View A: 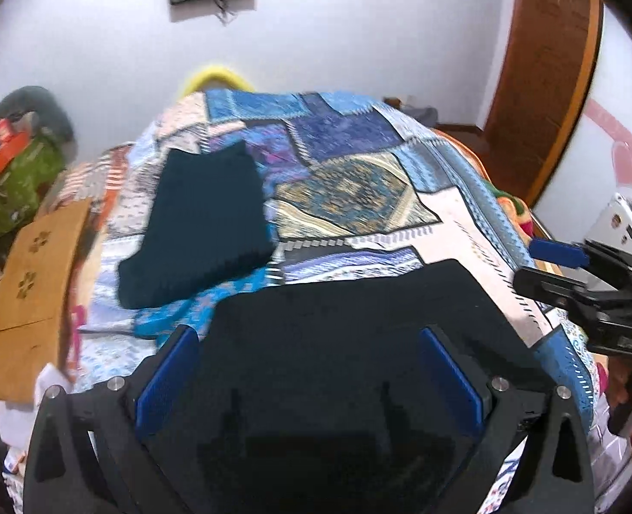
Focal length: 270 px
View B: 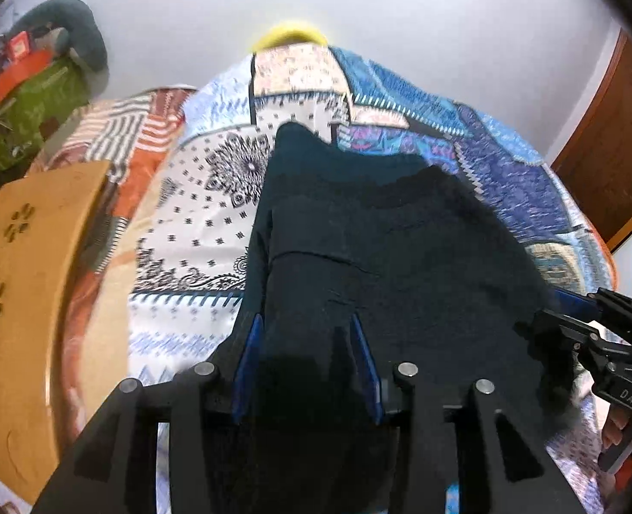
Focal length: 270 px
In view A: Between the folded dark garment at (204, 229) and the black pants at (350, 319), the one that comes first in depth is the black pants.
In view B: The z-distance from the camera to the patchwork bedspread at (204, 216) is 9.2 inches.
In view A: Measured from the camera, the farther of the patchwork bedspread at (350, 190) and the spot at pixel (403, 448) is the patchwork bedspread at (350, 190).
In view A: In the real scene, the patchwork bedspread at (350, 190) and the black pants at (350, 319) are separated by 8.9 inches, point to point.
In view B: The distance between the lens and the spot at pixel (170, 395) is 2.6 inches.
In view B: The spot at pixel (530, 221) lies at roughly 11.9 inches from the camera.
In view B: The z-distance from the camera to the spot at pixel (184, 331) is 7.3 inches.
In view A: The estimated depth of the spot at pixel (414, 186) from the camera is 16.6 inches.
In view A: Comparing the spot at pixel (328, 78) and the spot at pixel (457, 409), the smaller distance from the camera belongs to the spot at pixel (457, 409).
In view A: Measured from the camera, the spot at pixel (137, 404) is 2.2 inches away.
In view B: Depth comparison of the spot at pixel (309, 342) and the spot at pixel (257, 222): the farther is the spot at pixel (257, 222).
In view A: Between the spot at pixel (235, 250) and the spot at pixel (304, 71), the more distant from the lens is the spot at pixel (304, 71).
